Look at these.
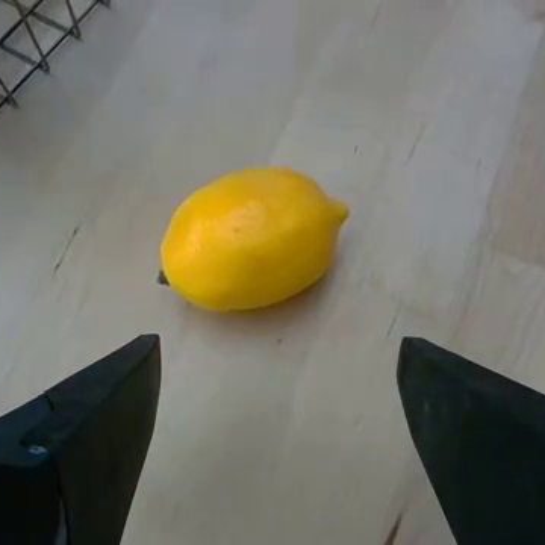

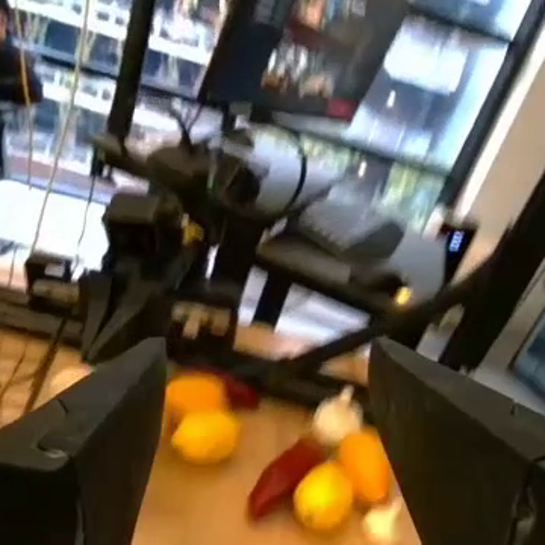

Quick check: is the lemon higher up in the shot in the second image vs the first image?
No.
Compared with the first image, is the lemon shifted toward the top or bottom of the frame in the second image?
Bottom.
